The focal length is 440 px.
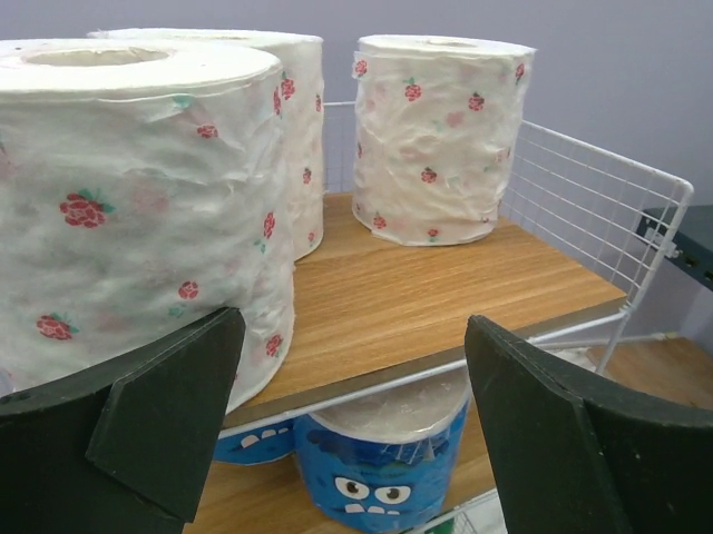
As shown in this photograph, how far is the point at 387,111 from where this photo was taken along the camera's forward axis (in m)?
0.248

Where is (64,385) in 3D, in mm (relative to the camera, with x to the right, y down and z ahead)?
(-59, 23, 86)

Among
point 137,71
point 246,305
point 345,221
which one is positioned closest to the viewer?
point 137,71

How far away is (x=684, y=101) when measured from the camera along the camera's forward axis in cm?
60.7

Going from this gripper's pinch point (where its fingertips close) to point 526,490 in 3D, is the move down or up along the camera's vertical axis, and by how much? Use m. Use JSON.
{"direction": "down", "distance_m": 0.029}

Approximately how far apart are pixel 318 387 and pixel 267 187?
82 millimetres

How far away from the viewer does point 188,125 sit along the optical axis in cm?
11.2

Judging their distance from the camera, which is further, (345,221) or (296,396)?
(345,221)

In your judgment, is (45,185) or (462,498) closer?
(45,185)

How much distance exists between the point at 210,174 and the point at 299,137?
10.0 centimetres

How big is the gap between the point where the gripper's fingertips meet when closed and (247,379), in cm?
4.3

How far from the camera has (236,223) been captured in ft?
0.448

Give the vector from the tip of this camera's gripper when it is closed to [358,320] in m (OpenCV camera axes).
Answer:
(0.006, 0.005, 0.063)

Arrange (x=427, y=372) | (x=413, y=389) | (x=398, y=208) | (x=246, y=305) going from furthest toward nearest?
(x=398, y=208) > (x=413, y=389) > (x=427, y=372) > (x=246, y=305)

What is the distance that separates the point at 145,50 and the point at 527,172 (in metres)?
0.574

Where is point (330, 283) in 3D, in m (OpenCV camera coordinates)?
(-0.016, 0.006, 0.238)

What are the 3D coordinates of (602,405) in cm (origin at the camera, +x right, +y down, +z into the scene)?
(4.0, 2.2, 7.1)

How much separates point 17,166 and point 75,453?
2.88 inches

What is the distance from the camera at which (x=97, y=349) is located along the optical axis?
0.139m

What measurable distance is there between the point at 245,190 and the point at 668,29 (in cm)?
67.0

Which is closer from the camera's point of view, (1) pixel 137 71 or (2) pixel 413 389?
(1) pixel 137 71

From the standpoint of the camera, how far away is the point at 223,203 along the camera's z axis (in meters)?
0.129

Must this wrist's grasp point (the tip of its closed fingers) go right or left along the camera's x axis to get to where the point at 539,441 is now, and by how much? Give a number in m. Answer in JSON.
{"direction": "right", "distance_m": 0.042}

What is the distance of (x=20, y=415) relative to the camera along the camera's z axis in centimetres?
6.3

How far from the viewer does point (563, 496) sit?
77mm

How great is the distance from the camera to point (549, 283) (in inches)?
9.87
